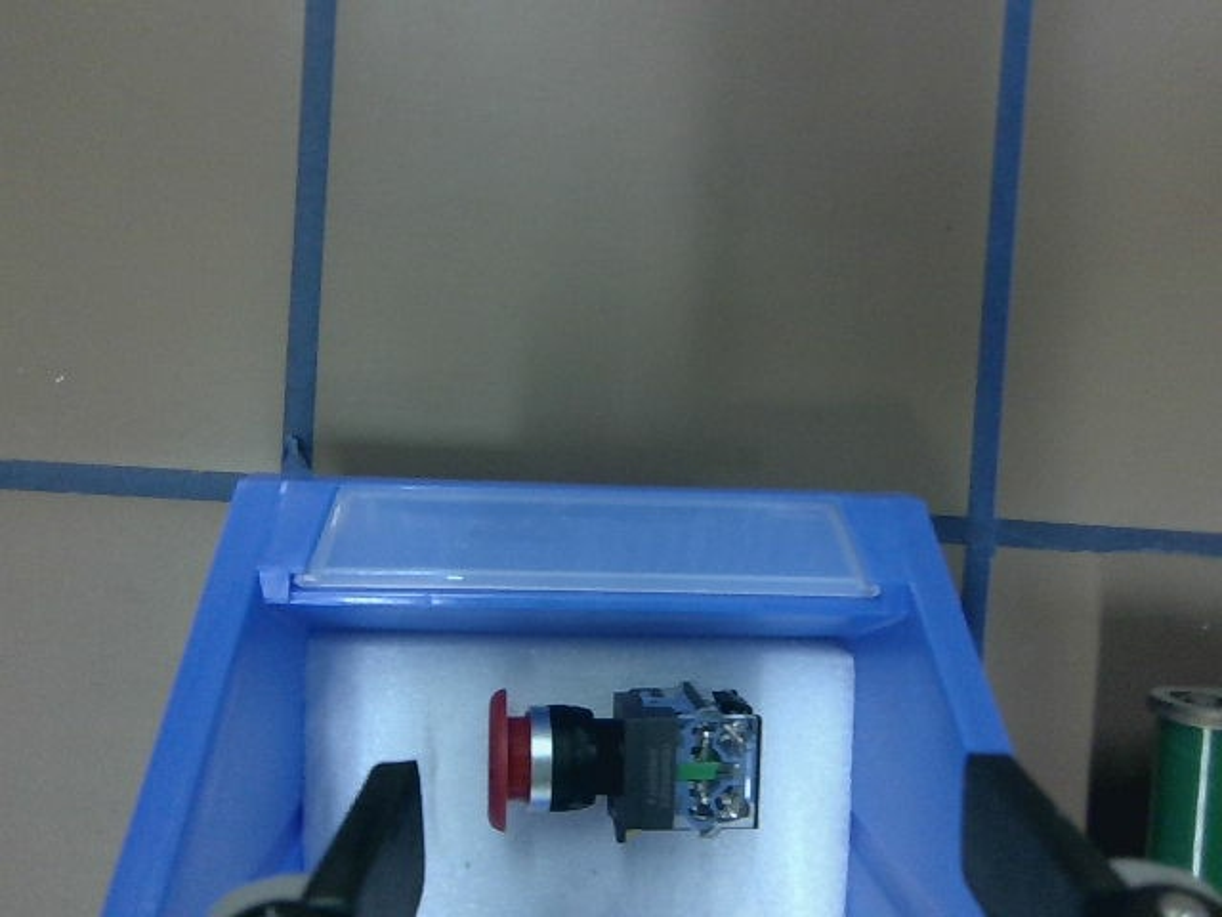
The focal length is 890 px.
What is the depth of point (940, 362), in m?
0.31
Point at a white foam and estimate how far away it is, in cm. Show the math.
Position in the image: (392, 696)
Opposite edges: (307, 772), (849, 783)
Span in pixels = √((849 - 307)² + (783 - 772)²) = 542 px
True span ≈ 16.9 cm
Depth = focal length · true span / span in pixels = 890 · 16.9 / 542 = 27.8 cm
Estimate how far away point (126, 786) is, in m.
0.29
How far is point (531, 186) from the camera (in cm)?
29.7
